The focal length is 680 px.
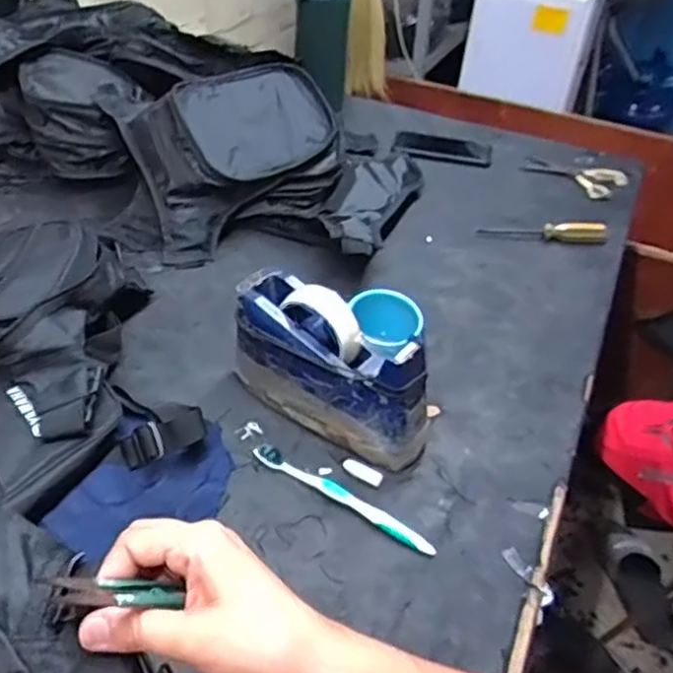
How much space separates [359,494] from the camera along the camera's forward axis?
597 millimetres

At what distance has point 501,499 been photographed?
619 millimetres

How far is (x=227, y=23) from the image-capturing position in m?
1.930

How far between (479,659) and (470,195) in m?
0.693

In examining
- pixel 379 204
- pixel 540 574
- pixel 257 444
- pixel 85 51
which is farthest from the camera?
pixel 85 51

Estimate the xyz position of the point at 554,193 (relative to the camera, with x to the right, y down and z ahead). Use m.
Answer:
(0.343, -0.227, 1.076)

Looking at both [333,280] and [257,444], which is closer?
[257,444]

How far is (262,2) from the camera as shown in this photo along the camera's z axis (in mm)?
2079

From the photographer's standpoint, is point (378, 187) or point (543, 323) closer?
point (543, 323)

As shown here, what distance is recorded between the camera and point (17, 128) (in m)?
0.948

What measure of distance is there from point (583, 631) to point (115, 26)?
1371 millimetres

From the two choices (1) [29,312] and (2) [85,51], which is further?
(2) [85,51]

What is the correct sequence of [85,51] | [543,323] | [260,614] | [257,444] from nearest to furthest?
[260,614], [257,444], [543,323], [85,51]

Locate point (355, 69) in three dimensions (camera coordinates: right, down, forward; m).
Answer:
(0.051, -0.739, 1.841)

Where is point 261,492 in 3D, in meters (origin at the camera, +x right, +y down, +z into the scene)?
(-0.067, 0.137, 0.603)

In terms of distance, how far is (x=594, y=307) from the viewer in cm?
85.3

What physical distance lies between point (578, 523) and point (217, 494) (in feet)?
4.035

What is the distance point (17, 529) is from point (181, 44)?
94.7 cm

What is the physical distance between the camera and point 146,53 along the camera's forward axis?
1054 mm

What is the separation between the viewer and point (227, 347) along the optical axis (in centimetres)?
73.1

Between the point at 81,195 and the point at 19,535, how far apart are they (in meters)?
0.738

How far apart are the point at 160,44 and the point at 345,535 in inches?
33.93

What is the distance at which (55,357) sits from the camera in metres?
0.606
